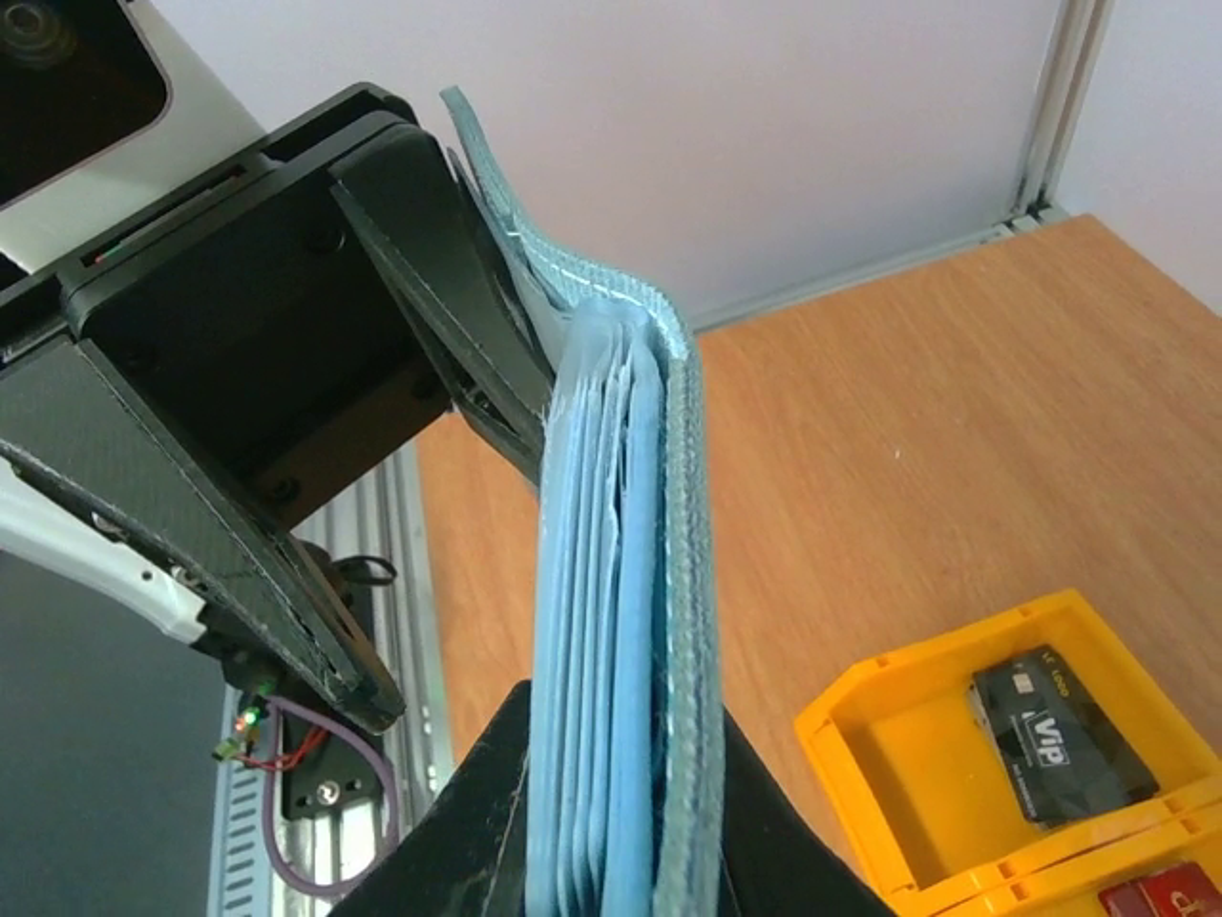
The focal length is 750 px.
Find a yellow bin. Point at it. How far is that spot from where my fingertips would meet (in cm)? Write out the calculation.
Where the fingertips would meet: at (610, 719), depth ≈ 9.5 cm
Yellow bin: at (902, 755), depth ≈ 46.2 cm
Ahead = object depth − fingertip depth = 46.2 − 9.5 = 36.7 cm
Right of the fingertips ≈ 18.3 cm
Down from the fingertips ≈ 15.4 cm
Distance = √(ahead² + right² + down²) = √(36.7² + 18.3² + 15.4²) = 43.8 cm
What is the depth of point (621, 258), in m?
0.728
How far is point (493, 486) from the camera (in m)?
0.661
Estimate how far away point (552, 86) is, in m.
0.592
